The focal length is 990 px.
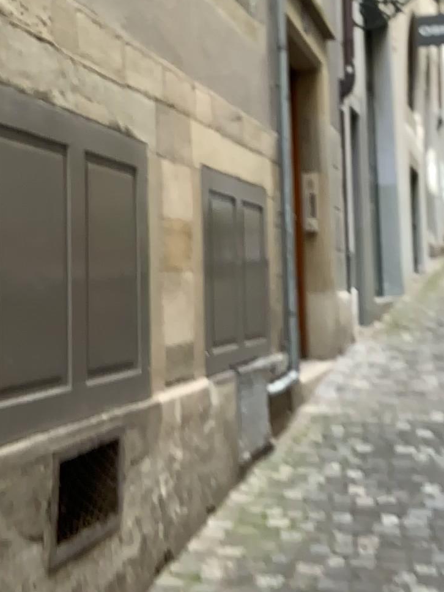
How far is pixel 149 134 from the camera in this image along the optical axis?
344 cm

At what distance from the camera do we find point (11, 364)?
2.48 metres

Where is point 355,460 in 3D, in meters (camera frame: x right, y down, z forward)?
(0.63, 0.77, 4.70)

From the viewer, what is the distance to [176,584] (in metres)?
3.31

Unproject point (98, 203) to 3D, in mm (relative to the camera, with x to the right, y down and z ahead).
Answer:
(-370, -279, 2996)

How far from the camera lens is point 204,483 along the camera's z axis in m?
3.92

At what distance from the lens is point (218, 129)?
170 inches

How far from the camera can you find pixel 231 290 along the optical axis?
4.47 m

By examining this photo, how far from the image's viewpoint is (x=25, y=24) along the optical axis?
101 inches

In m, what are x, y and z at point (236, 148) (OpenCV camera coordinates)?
(0.07, -0.69, 4.62)

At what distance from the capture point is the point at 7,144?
97.4 inches

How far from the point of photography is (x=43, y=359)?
264 cm
